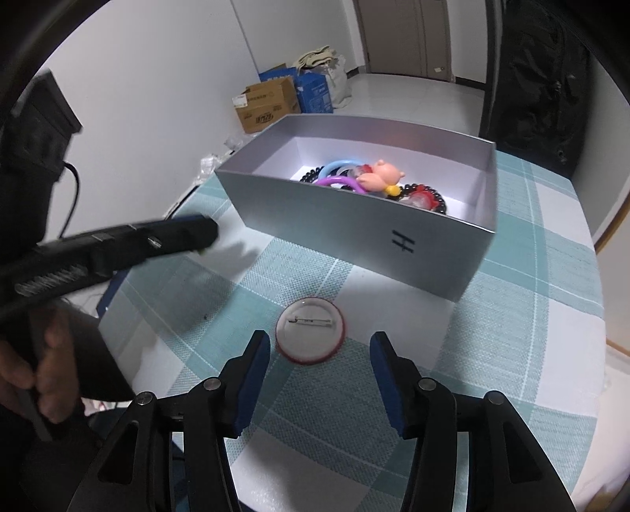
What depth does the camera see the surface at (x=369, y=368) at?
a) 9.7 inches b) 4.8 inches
b)
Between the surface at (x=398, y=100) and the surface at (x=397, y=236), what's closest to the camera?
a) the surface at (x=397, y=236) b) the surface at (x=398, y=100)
a)
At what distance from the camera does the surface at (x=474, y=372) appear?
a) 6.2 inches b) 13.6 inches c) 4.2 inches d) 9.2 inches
c)
